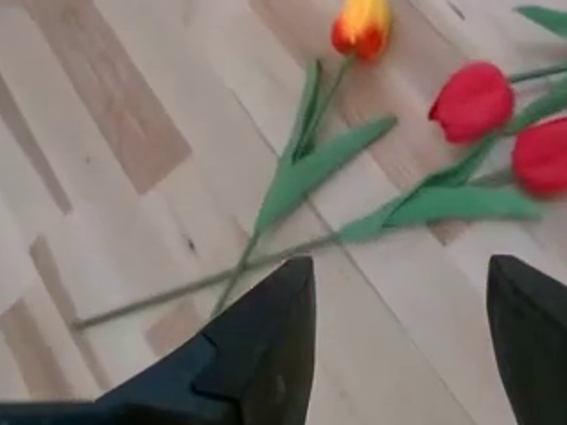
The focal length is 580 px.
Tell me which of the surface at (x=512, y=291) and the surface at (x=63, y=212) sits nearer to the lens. Going with the surface at (x=512, y=291).
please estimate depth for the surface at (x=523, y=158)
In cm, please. The surface at (x=523, y=158) sits about 28.2 cm away.
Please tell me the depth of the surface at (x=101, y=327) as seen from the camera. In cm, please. 38.8 cm or so.
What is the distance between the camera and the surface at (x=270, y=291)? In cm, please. Its depth is about 8.9 cm.
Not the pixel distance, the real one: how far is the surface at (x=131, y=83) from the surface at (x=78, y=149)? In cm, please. Just about 5.9 cm.
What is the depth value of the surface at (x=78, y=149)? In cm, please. Depth: 41.8 cm.
